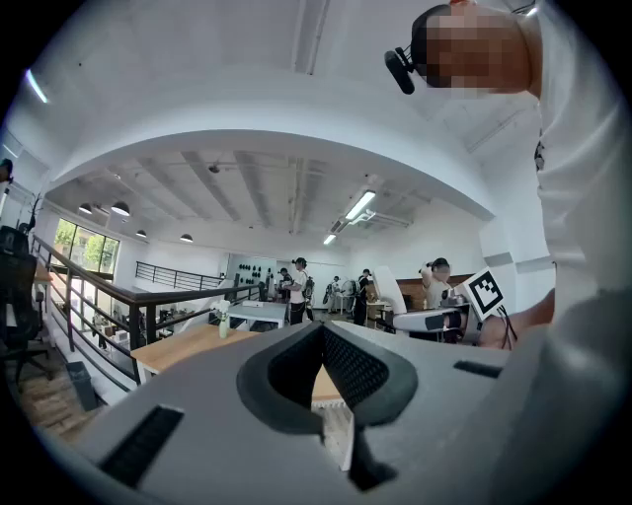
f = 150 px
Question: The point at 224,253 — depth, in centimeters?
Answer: Estimated at 621.7 cm.

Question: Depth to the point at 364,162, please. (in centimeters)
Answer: 102.9 cm or so.

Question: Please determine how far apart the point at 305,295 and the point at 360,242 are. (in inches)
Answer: My estimate is 150.9 in.

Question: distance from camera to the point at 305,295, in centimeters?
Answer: About 269.7 cm.

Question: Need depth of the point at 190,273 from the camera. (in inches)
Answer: 214.7 in or so.

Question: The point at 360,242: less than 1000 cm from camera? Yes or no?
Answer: yes

